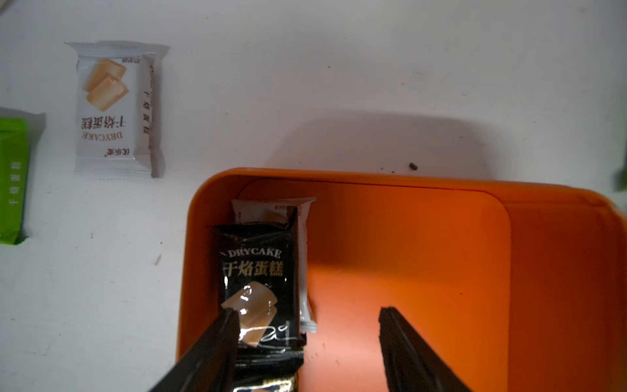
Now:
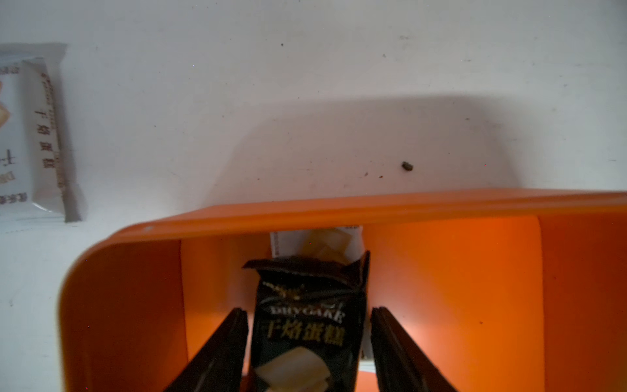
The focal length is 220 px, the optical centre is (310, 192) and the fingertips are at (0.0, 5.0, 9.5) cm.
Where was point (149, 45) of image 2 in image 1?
[230, 54]
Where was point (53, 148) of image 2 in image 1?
[149, 119]
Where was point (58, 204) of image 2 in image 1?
[148, 161]
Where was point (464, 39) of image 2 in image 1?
[462, 80]
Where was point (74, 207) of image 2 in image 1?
[156, 166]
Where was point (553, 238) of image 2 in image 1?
[518, 227]
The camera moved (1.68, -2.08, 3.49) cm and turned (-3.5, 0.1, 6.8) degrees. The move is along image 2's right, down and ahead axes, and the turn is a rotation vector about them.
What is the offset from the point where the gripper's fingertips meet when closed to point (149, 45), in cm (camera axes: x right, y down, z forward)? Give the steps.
In image 1: (230, 54)
Lens distortion: small
Corrected for the turn = (230, 54) rotated by (3.5, -0.1, -6.8) degrees = (209, 46)
Shift in x = 209 - 149 = 60 px
Pixels from centre = 209 - 310 = -101 px
Depth = (focal length × move right - pixels from centre × move ahead) / shift = (220 × 1.68 - (-101) × 3.49) / 60 = (369.6 - (-352.49)) / 60 = 722.09 / 60 = 12.0 cm
Right of the camera ≈ -8.8 cm
Down from the camera ≈ -7.5 cm
From the fingertips = (right, down, depth) - fingertips = (-8.8, -7.5, 12.0) - (0.0, 5.0, 9.5) = (-8.8, -12.5, 2.5) cm
Between the fingers? no
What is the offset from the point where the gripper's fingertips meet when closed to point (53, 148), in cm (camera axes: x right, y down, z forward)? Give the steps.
In image 1: (149, 119)
Lens distortion: small
Corrected for the turn = (149, 119) rotated by (3.5, -0.1, -6.8) degrees = (137, 124)
Shift in x = 137 - 53 = 84 px
Pixels from centre = 137 - 310 = -173 px
Depth = (focal length × move right - pixels from centre × move ahead) / shift = (220 × 1.68 - (-173) × 3.49) / 84 = (369.6 - (-603.77)) / 84 = 973.37 / 84 = 11.6 cm
Right of the camera = (x - centre x) × depth / focal length = (53 - 310) × 11.6 / 220 = -13.6 cm
Down from the camera = (y - centre y) × depth / focal length = (148 - 192) × 11.6 / 220 = -2.3 cm
From the fingertips = (right, down, depth) - fingertips = (-13.6, -2.3, 11.6) - (0.0, 5.0, 9.5) = (-13.6, -7.3, 2.1) cm
Between the fingers? no
